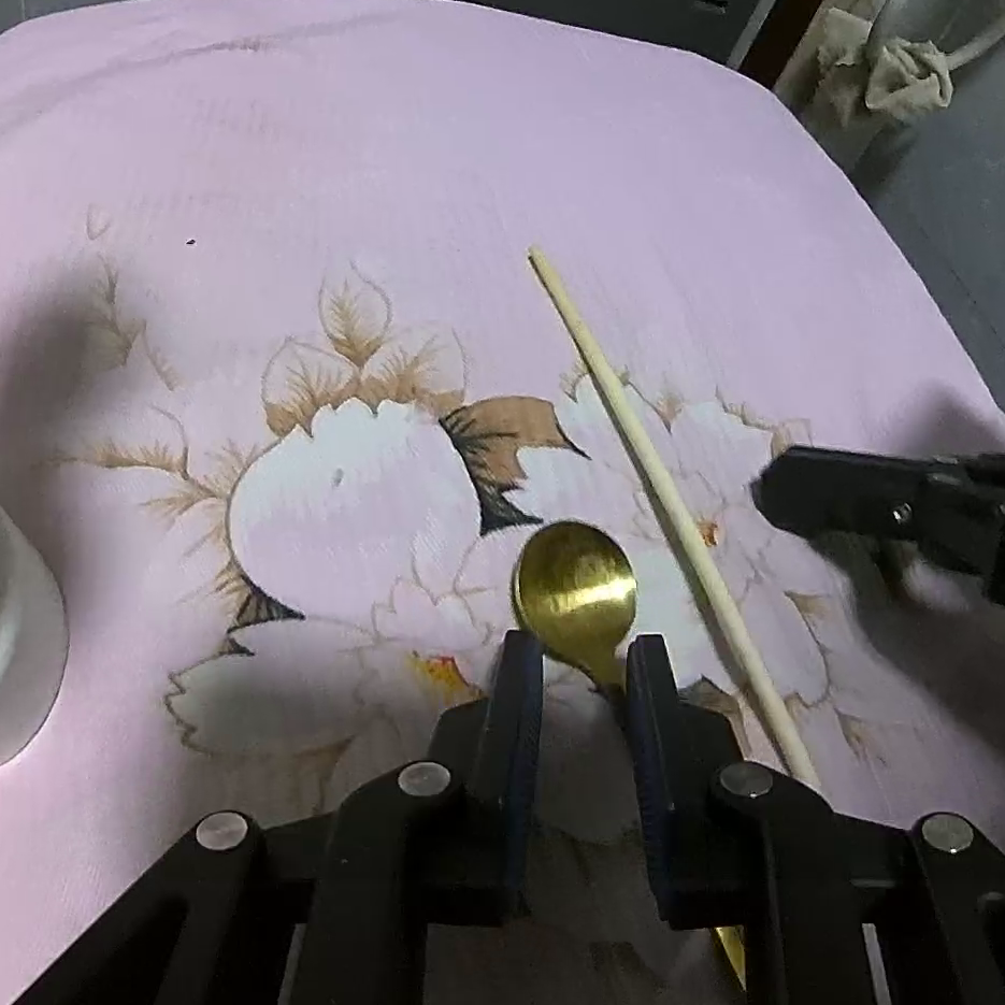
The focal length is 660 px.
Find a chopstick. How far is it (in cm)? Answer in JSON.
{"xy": [658, 479], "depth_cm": 15.9}
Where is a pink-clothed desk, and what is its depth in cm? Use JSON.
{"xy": [401, 168], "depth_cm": 18.8}
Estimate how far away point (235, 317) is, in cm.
14.2
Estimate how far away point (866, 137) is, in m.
0.748
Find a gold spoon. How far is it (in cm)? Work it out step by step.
Position in the image: (574, 585)
Opposite edges: (565, 660), (585, 524)
Span in the image = √((585 − 565)² + (660 − 524)²) = 137 px
Actual span ≈ 2.9 cm
Distance = focal length × actual span / span in the image = 660 × 2.9 / 137 = 14.0 cm
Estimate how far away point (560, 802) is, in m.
0.112
